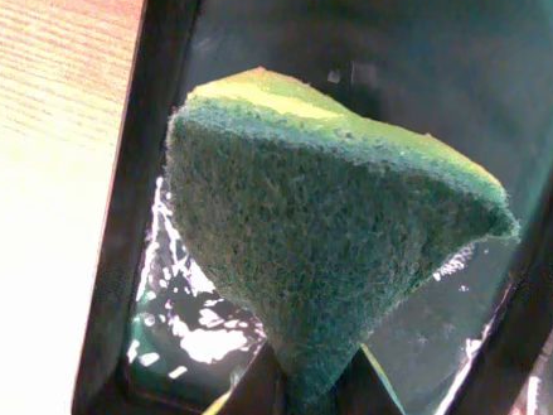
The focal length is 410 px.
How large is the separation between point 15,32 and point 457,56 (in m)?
0.192

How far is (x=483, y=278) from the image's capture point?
0.635 feet

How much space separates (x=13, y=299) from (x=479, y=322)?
24.0cm

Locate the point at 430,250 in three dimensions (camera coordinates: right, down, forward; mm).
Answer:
(26, 7, 68)

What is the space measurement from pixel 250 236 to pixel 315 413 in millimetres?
37

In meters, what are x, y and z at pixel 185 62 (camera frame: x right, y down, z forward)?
(-0.039, -0.062, 0.179)

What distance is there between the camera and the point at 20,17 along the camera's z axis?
18.4cm

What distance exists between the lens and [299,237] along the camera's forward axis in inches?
2.68

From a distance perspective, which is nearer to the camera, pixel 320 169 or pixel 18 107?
pixel 320 169

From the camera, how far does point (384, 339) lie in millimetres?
208

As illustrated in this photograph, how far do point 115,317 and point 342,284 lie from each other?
15.8cm

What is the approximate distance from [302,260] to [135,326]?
0.172 meters

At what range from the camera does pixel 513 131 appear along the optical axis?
0.577 ft

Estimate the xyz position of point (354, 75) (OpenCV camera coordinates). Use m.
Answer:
(0.034, -0.058, 0.176)

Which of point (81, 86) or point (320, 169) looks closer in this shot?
point (320, 169)

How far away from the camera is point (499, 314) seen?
7.66 inches

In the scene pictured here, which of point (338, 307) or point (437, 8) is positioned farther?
point (437, 8)

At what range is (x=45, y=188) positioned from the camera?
20.4 cm

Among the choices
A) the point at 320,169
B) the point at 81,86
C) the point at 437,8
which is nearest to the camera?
the point at 320,169

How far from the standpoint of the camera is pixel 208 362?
0.719ft

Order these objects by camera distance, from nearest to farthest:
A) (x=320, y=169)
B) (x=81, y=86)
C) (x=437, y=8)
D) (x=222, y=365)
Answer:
(x=320, y=169) → (x=437, y=8) → (x=81, y=86) → (x=222, y=365)

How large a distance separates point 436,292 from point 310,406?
141 millimetres

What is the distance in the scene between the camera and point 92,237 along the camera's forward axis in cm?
20.9
